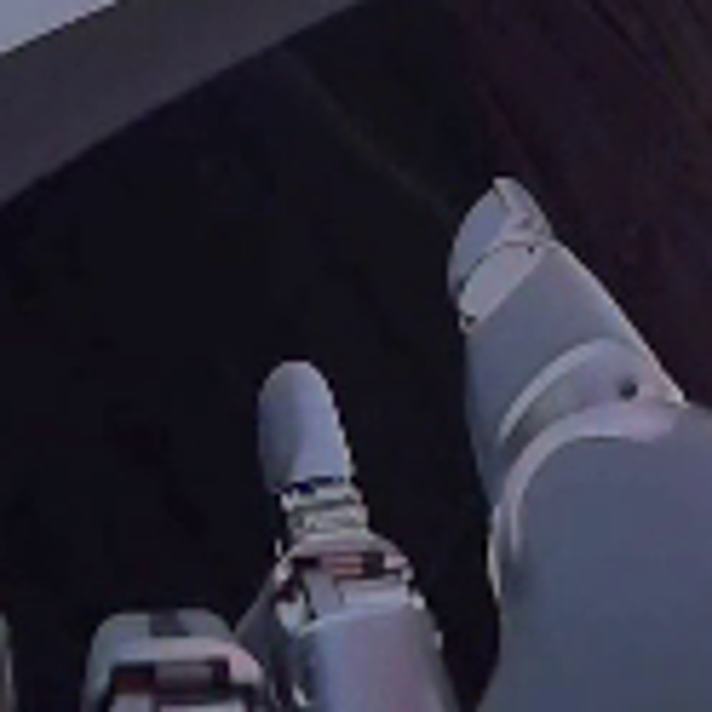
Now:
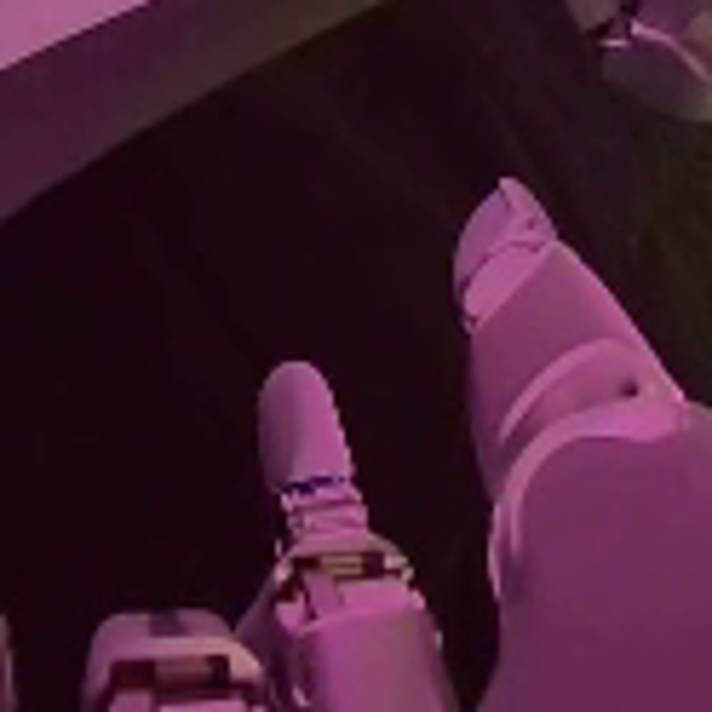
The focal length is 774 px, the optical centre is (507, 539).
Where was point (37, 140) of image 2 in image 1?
[22, 133]
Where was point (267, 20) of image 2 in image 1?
[253, 14]
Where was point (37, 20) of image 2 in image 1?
[21, 12]
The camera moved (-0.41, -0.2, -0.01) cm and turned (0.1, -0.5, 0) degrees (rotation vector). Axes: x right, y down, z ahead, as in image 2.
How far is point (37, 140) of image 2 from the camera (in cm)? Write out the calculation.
Match in image 1: (22, 133)
Lens distortion: too large to triangulate
Depth ~ 25.9 cm
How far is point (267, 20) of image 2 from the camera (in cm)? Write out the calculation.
Match in image 1: (253, 14)
Lens distortion: too large to triangulate
Depth ~ 35.5 cm
